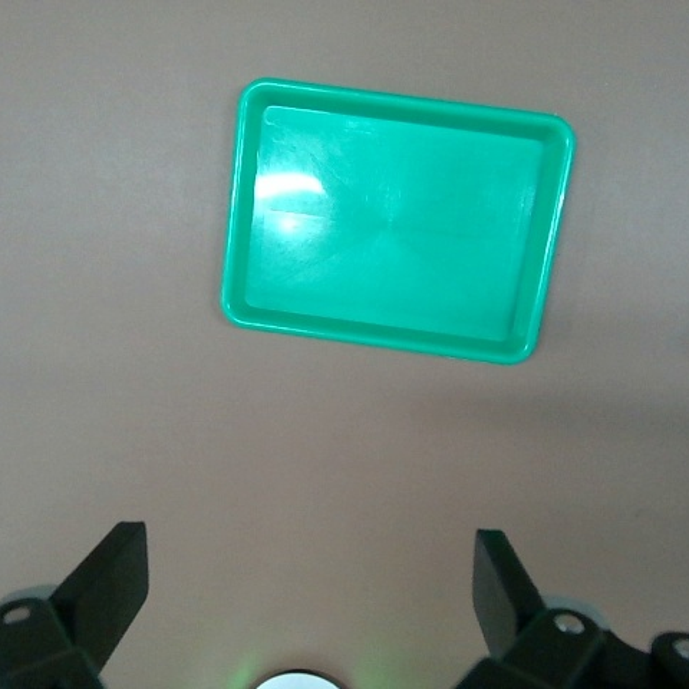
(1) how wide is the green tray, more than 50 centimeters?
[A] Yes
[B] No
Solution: B
